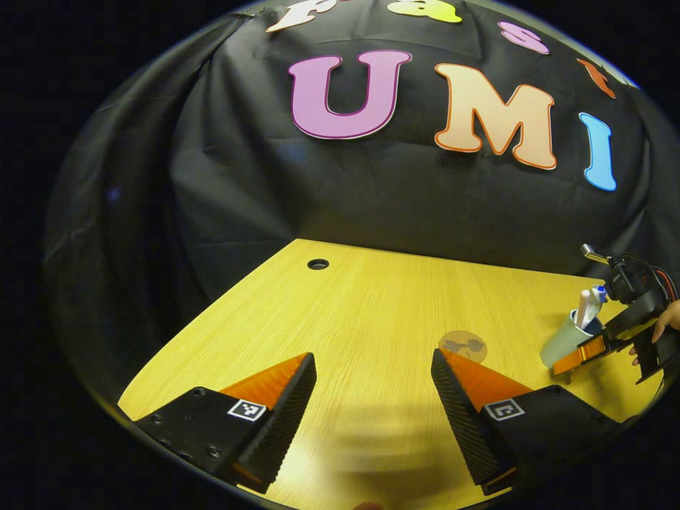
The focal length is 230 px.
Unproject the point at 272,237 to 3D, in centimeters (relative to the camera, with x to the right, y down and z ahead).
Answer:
(-21.0, -6.0, 67.6)

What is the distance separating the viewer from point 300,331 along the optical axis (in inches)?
13.77

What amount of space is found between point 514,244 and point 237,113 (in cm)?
90.6

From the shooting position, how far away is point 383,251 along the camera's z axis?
0.65m

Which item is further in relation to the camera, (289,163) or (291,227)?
(291,227)

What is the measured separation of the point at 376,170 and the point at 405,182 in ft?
0.26

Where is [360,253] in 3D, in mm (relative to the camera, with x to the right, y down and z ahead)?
(58, -6, 631)

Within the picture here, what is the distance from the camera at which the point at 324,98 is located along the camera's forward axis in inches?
16.79

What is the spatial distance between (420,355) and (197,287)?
2.546 feet

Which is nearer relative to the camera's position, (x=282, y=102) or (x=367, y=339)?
(x=367, y=339)

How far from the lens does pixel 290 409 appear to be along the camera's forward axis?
85 mm

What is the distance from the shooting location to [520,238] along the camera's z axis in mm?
488

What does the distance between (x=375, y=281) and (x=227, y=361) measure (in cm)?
35.6

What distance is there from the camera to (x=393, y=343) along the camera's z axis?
1.057 ft

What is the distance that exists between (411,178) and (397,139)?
0.12 meters

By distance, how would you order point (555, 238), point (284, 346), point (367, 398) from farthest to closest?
point (555, 238) → point (284, 346) → point (367, 398)

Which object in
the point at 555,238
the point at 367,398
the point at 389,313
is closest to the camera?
the point at 367,398

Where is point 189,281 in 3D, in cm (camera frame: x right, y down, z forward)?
(-54.6, 10.2, 67.9)

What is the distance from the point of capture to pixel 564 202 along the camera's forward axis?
0.38 meters

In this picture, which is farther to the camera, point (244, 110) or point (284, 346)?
point (244, 110)

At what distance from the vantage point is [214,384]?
0.751 feet

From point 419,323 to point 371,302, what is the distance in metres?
0.11

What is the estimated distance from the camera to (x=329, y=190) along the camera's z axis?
0.58 meters
